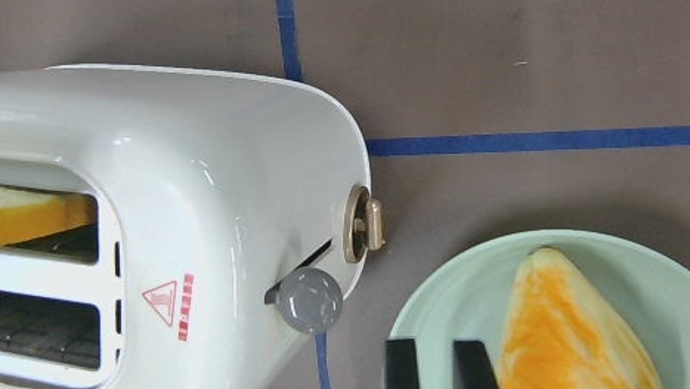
Does the toaster lie on the left-hand or right-hand side of the gripper?
[A] left
[B] right
A

How far must the end effector move forward until its tips are level with the toaster?
[A] 4.3 inches
[B] 8.9 inches
[C] 2.0 inches
A

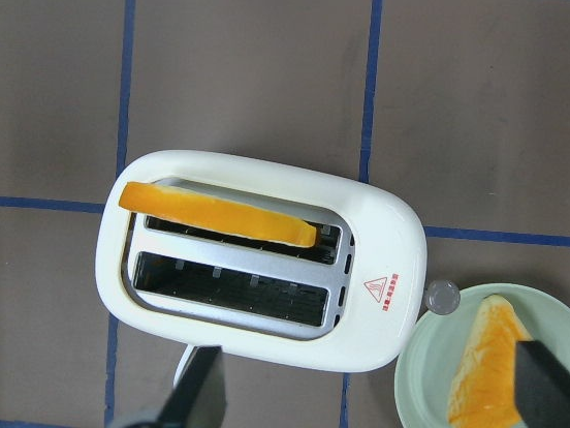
Does the toaster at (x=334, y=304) lie on the left-hand or right-hand side of the gripper?
[A] right
[B] left
B

How far must the end effector move forward until its tips are level with the toaster?
[A] 6.0 inches
[B] 13.6 inches
[C] 4.0 inches
[D] 9.1 inches
A

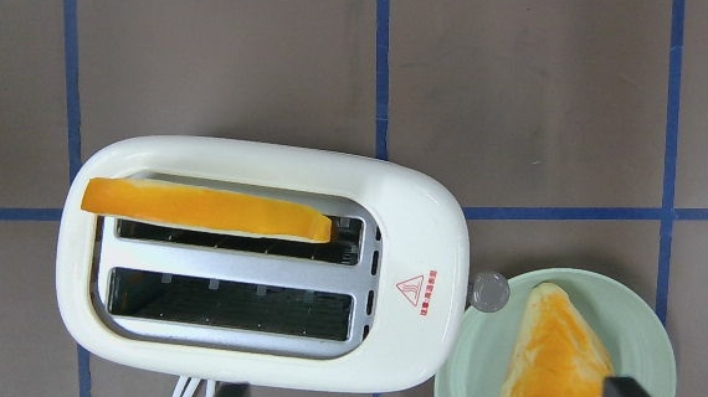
Does the toaster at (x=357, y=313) lie on the left-hand or right-hand side of the gripper?
[A] left
[B] right
A

How far must the end effector move forward until its tips are level with the toaster?
[A] 5.9 inches
[B] 2.9 inches
A

